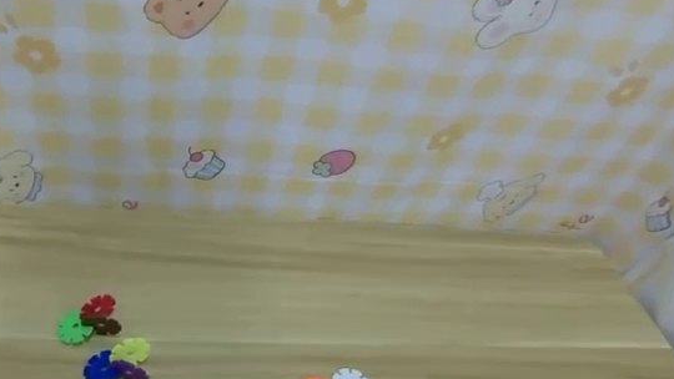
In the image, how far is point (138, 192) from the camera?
1.787ft

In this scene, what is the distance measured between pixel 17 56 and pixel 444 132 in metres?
0.376

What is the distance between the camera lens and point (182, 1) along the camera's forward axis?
41.5 cm

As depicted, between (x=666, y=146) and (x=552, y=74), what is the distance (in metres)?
0.179

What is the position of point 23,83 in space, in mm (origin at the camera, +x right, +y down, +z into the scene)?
(-245, -93, 427)

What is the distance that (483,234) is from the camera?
690mm

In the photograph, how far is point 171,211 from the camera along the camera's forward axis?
56.9 cm

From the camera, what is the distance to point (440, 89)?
526 millimetres

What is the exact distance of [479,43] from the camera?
0.498 metres

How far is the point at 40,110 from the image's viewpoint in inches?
17.66

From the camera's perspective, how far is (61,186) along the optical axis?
517 millimetres

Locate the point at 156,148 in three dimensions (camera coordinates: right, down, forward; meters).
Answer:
(-0.163, -0.041, 0.510)

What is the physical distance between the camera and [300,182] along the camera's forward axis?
1.904ft

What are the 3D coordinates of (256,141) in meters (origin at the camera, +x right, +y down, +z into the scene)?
(-0.074, -0.049, 0.538)
